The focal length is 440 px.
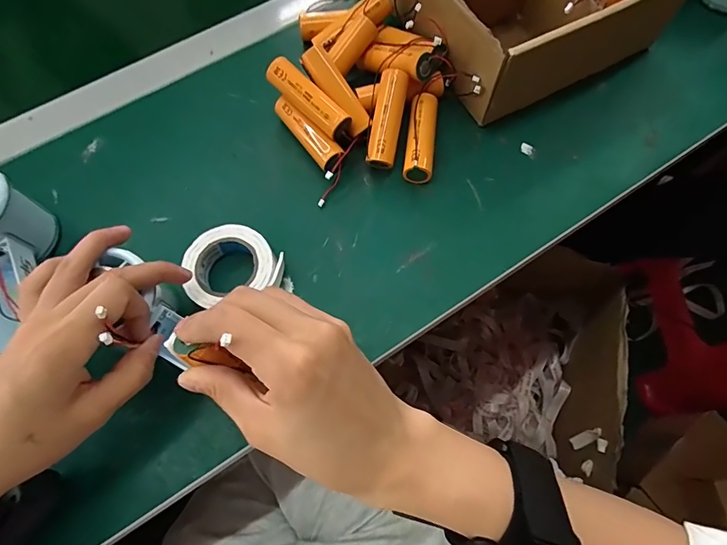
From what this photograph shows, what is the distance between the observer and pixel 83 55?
3.170ft

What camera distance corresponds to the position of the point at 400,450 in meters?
0.197

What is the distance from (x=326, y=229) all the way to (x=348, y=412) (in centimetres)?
17.6

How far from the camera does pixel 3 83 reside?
0.853 metres

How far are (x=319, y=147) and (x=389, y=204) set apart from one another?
69 millimetres

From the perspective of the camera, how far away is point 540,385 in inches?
33.83

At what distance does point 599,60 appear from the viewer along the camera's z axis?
1.194ft

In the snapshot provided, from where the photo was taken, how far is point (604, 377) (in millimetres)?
704

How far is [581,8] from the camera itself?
1.024 ft

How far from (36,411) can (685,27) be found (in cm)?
56.0

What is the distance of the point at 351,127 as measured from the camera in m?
0.339

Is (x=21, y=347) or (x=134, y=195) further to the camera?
(x=134, y=195)

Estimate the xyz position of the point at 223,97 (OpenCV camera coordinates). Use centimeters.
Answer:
(-12.0, -15.0, 37.5)

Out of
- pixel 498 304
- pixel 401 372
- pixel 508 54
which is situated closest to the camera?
pixel 508 54

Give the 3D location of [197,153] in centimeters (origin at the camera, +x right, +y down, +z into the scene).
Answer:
(-13.7, -9.8, 36.1)

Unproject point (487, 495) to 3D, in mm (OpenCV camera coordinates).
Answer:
(57, 104, 204)

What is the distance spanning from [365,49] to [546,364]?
0.708 m

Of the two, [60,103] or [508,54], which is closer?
[508,54]

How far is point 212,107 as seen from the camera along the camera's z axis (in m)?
0.368

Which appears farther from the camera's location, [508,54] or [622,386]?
[622,386]

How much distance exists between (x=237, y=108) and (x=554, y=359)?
74.1 cm

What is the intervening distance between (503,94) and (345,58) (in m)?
0.128

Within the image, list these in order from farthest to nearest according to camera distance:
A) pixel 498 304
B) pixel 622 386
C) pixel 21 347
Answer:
pixel 498 304
pixel 622 386
pixel 21 347
